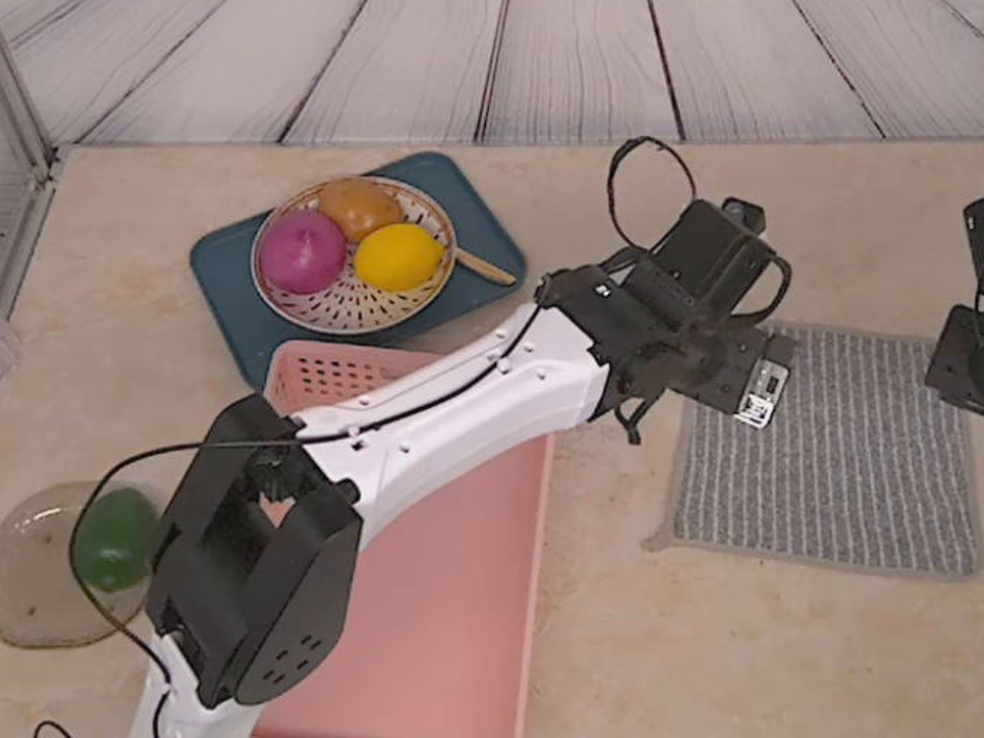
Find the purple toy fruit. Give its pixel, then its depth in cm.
(300, 251), 105.7 cm
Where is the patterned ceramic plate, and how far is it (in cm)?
(352, 307), 108.3 cm
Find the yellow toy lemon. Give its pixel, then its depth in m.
(403, 256), 1.080 m
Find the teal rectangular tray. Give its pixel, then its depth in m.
(473, 227), 1.154 m
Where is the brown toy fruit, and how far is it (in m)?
(361, 207), 1.110 m
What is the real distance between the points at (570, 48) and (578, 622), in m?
0.583
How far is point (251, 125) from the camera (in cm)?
126.0
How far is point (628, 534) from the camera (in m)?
0.948
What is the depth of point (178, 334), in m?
1.079
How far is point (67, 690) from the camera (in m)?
0.858
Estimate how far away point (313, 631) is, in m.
0.525
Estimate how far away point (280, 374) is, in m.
0.962
